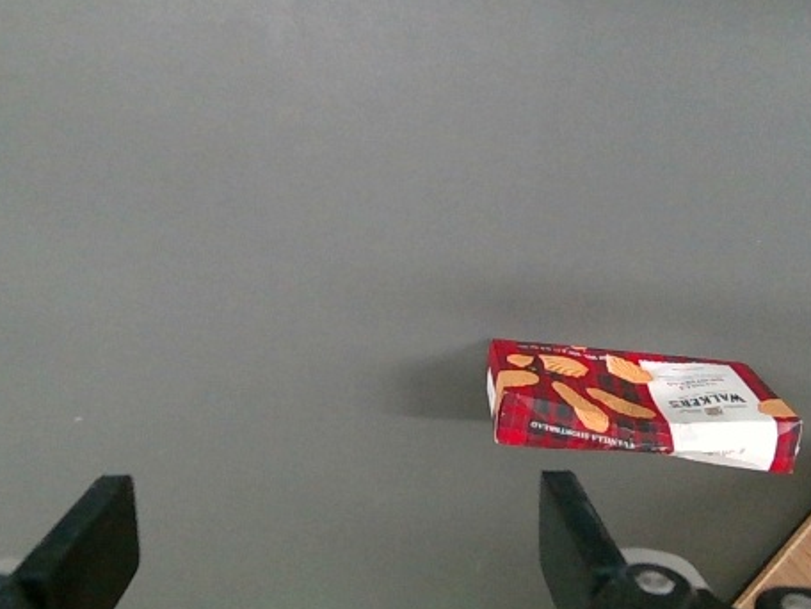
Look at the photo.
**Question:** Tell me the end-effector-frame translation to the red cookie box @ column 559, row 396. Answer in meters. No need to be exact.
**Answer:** 0.14m right / 0.10m down / 0.32m forward

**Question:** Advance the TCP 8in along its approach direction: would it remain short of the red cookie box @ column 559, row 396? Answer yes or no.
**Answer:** yes

